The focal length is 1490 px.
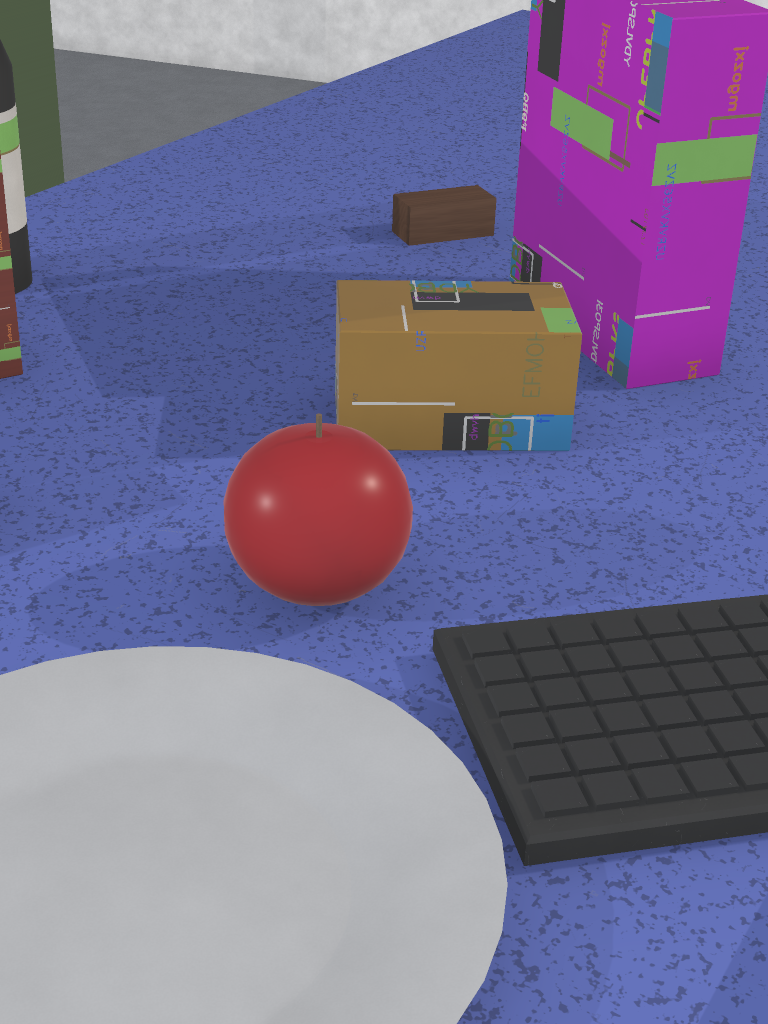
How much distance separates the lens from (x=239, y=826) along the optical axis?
1.728ft

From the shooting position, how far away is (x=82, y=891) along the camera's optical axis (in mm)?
498

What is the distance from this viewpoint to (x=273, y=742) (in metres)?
0.56

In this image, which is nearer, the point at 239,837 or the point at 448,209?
the point at 239,837

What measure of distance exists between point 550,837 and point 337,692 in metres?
0.11

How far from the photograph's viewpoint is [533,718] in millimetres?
564

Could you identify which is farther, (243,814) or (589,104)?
(589,104)

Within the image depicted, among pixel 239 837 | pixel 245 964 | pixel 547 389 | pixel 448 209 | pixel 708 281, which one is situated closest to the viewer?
pixel 245 964

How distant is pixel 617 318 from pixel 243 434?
22.7cm

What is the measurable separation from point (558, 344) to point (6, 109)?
38.0 centimetres

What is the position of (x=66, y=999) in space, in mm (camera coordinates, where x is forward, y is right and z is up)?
(458, -98, -150)

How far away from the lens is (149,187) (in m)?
1.14

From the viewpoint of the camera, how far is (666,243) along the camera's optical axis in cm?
81.4

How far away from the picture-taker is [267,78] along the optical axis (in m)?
3.96

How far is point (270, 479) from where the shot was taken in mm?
616

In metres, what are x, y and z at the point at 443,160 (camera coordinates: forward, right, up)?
(1.217, 0.049, 0.288)

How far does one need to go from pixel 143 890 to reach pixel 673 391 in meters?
0.47
